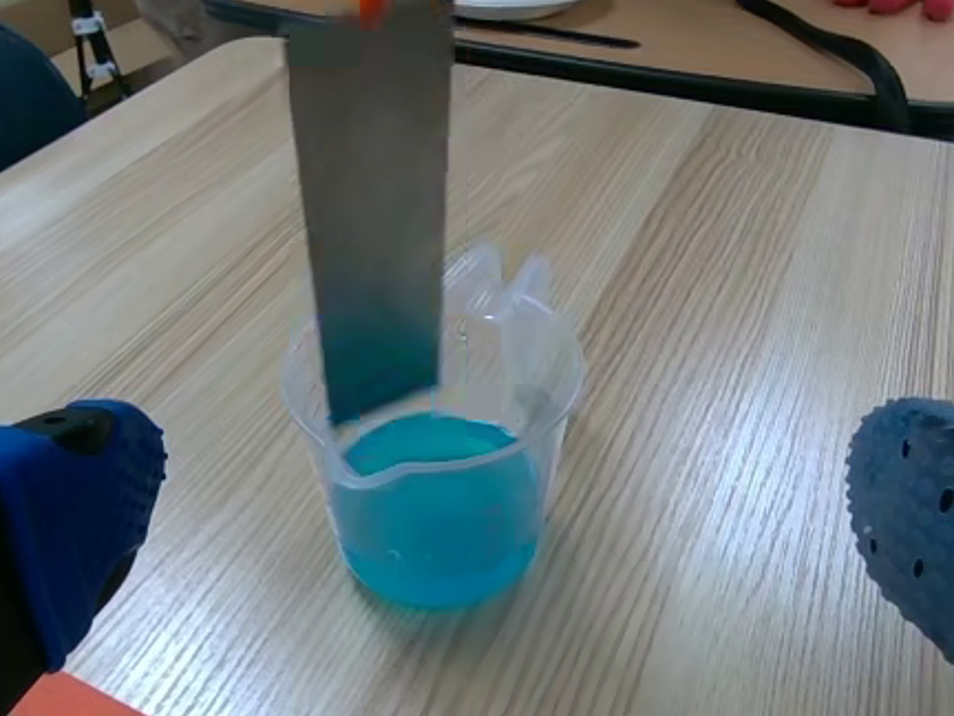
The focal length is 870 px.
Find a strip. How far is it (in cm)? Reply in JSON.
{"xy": [369, 206], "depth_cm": 22.5}
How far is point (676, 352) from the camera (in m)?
0.405
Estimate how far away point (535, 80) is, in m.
0.646
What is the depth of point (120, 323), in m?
0.441
